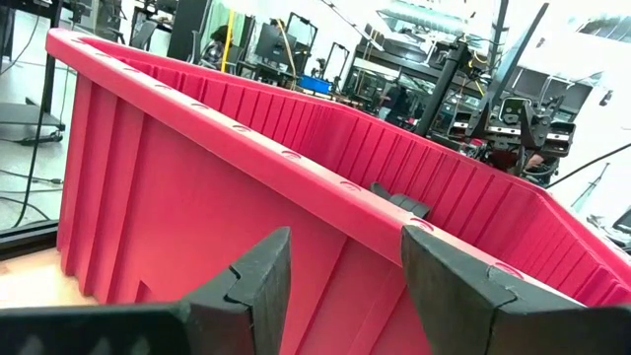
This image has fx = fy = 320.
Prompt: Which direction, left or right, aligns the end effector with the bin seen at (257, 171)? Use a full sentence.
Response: The side of the gripper that the bin seen at (257, 171) is on is the left.

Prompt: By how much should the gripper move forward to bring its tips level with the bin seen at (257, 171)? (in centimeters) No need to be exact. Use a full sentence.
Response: Depth-wise, along the approach, the bin seen at (257, 171) lies in front of the fingers by 5 cm.

